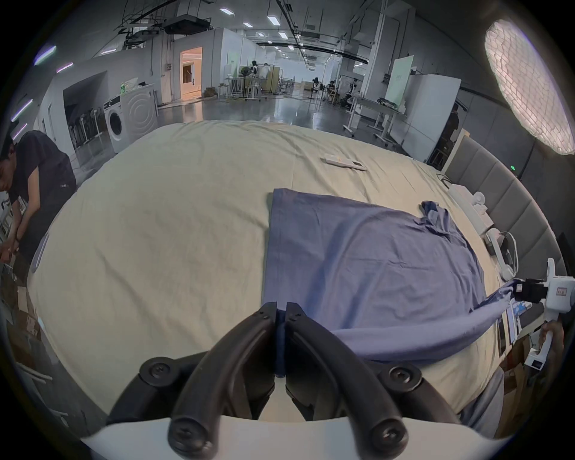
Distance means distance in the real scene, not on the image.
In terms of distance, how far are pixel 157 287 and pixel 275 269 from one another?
0.622 ft

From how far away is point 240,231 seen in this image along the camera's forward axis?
0.968ft

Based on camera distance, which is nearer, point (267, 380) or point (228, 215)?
point (267, 380)

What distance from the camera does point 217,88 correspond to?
4.285 m

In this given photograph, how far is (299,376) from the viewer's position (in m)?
0.068

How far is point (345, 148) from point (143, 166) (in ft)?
2.635

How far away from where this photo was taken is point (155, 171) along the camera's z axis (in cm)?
40.2

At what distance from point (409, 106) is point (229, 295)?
14.235 ft

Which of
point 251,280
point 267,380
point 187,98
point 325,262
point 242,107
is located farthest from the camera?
point 187,98

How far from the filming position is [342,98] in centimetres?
494.2

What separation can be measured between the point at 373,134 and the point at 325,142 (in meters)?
3.430

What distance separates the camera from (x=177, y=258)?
0.240m

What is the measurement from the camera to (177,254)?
24.5 centimetres

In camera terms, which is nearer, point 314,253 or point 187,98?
point 314,253

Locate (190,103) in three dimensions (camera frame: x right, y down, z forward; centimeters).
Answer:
(-321.9, -422.9, 397.2)

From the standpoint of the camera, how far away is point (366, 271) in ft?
0.896

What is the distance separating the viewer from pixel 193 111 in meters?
3.172

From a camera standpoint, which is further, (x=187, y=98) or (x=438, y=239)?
(x=187, y=98)

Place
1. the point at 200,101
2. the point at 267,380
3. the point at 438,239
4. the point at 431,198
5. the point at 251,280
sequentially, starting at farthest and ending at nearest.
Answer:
the point at 200,101 → the point at 431,198 → the point at 438,239 → the point at 251,280 → the point at 267,380

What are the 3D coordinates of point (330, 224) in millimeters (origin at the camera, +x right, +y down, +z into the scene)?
(86, -12, 334)

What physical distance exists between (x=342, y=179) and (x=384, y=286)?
0.323 metres

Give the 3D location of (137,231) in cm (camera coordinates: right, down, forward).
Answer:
(-30.5, 0.0, 25.8)

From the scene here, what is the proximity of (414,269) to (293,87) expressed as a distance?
7.388 metres
